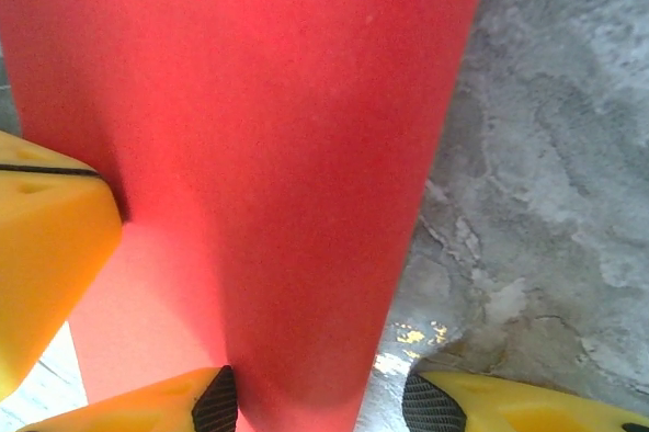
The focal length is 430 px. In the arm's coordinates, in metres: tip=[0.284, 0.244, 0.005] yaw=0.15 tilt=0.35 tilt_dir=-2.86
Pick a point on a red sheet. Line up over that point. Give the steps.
Red sheet: at (255, 102)
Where the gripper would land: (329, 382)
Error right in the image ≈ -0.011 m
Error up in the image ≈ 0.060 m
Image right, in the arm's axes = (cos(yaw), sin(yaw)) = (cos(0.15), sin(0.15)) = (0.989, 0.149)
Image up, in the arm's axes = (-sin(yaw), cos(yaw)) = (-0.149, 0.989)
Move = error right × image right + error up × image up = -0.011 × (0.989, 0.149) + 0.060 × (-0.149, 0.989) = (-0.020, 0.058) m
New position = tip + move = (0.284, 0.244) + (-0.020, 0.058) = (0.264, 0.302) m
Length of the move = √((-0.020)² + 0.058²) = 0.061 m
Already lined up (within 0.02 m)? 0.061 ≥ 0.02, so no
